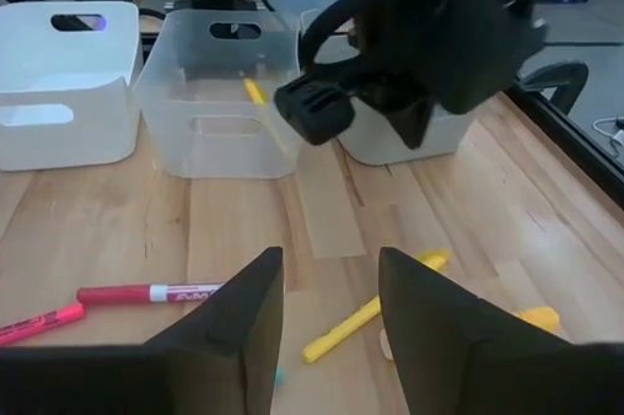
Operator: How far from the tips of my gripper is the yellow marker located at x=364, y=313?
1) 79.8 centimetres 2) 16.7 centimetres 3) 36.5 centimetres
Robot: 2) 16.7 centimetres
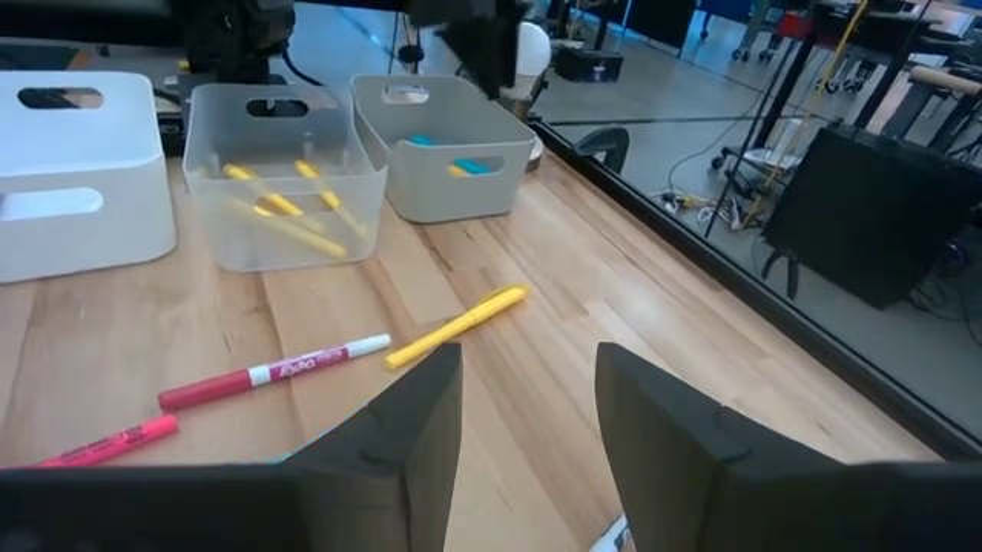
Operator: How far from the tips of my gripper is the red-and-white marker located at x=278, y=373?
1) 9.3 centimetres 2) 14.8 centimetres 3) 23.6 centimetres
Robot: 3) 23.6 centimetres
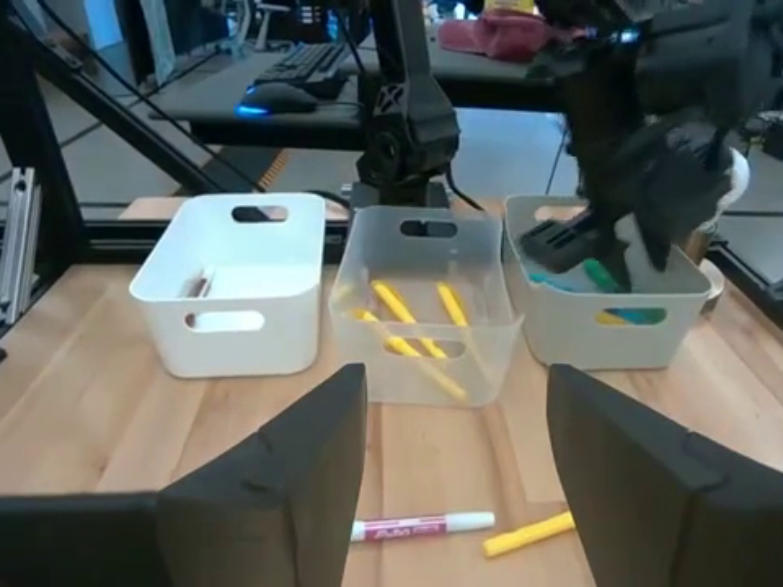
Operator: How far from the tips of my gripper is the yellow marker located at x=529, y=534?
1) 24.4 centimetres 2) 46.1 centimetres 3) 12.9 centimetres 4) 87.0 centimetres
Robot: 1) 24.4 centimetres
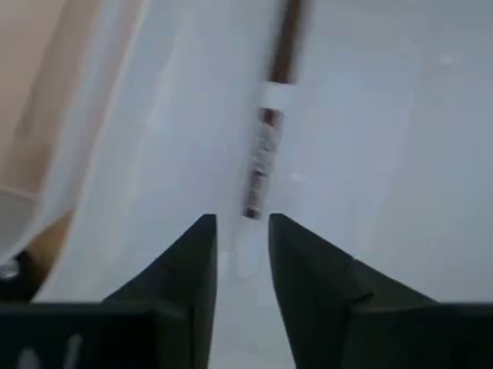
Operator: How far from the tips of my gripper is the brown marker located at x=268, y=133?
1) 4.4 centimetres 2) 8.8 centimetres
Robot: 2) 8.8 centimetres
